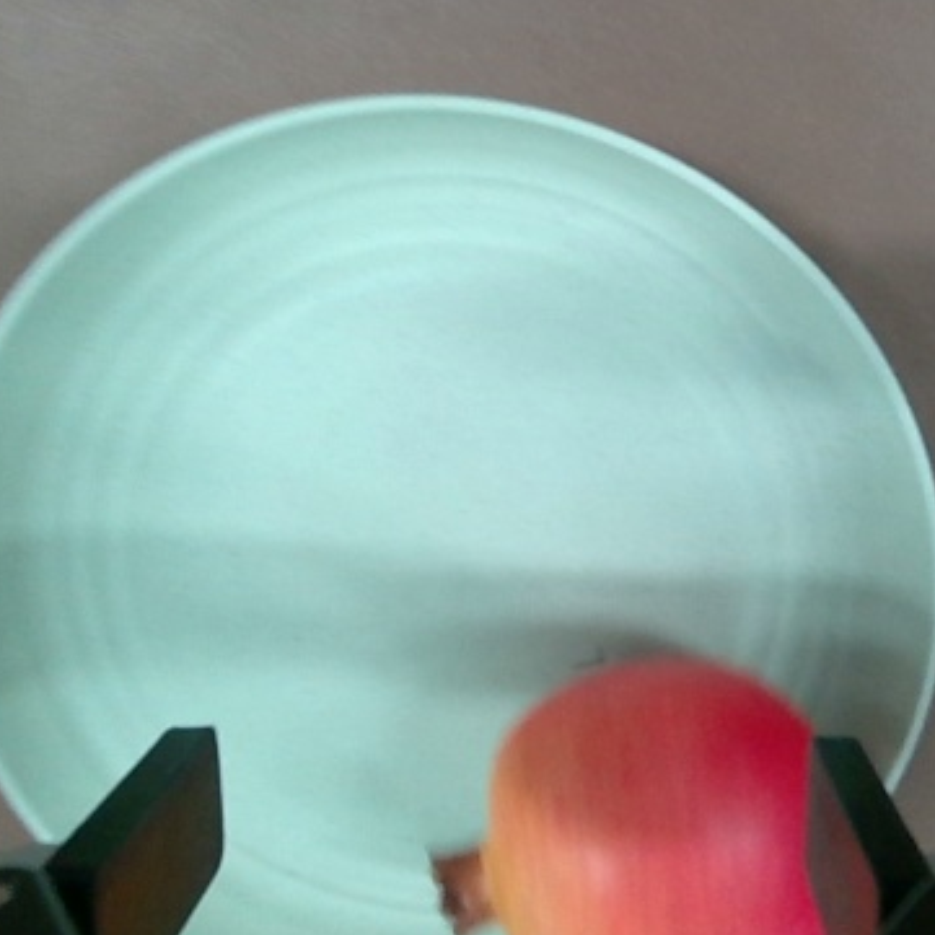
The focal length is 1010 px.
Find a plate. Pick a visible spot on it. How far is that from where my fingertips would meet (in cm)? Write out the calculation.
Where the fingertips would meet: at (523, 754), depth: about 16.4 cm
Plate: at (402, 413), depth: about 23.6 cm
Ahead = object depth - fingertip depth = 23.6 - 16.4 = 7.2 cm
Right of the fingertips: about -3.3 cm
Down from the fingertips: about -5.4 cm
Straight-line distance = sqrt(ahead^2 + right^2 + down^2) = sqrt(7.2^2 + (-3.3)^2 + (-5.4)^2) = 9.6 cm
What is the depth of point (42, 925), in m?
0.102
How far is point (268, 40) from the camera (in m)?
0.223
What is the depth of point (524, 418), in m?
0.236
